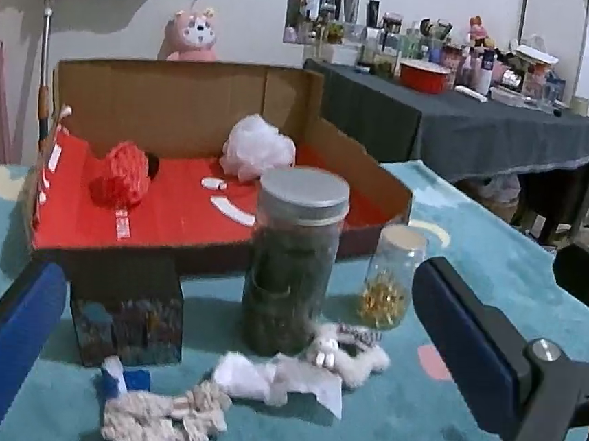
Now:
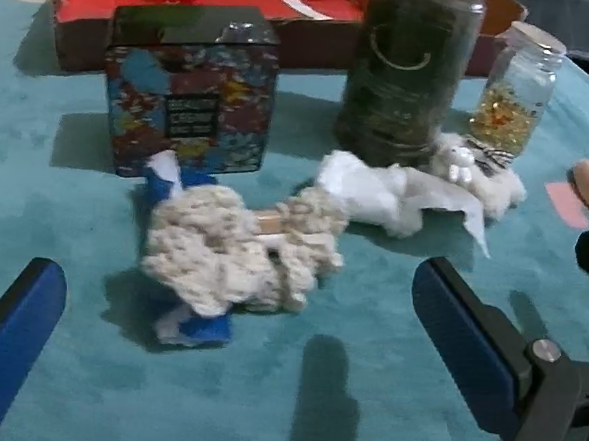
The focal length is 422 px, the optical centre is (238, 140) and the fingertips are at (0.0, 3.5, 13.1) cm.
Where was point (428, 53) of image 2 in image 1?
[289, 286]
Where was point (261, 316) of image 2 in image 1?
out of view
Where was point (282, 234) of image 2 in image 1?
[187, 411]
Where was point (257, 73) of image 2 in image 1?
[168, 311]
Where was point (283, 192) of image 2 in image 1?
[195, 378]
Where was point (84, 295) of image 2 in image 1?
out of view
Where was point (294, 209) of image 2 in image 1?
[196, 396]
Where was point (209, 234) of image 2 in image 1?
[137, 417]
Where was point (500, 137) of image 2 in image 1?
[377, 317]
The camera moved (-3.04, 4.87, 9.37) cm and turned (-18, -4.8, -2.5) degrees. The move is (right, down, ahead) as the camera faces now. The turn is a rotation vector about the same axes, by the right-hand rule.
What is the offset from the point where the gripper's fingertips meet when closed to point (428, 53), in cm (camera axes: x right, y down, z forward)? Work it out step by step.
In image 1: (289, 286)
Lens distortion: too large to triangulate
Depth by eye ≈ 16.6 cm
Right of the camera ≈ 8.2 cm
Down from the camera ≈ -3.8 cm
From the fingertips = (right, down, depth) - fingertips = (8.2, -3.8, 16.6) - (0.0, 3.5, 13.1) = (8.2, -7.3, 3.5) cm
Between the fingers? no
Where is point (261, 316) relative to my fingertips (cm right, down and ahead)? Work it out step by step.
In image 1: out of view, so can't triangulate
Depth by eye ≈ 13.6 cm
Right of the camera ≈ 0.8 cm
Down from the camera ≈ 6.0 cm
From the fingertips = (right, down, depth) - fingertips = (0.8, 6.0, 13.6) - (0.0, 3.5, 13.1) = (0.8, 2.5, 0.5) cm
Between the fingers? no
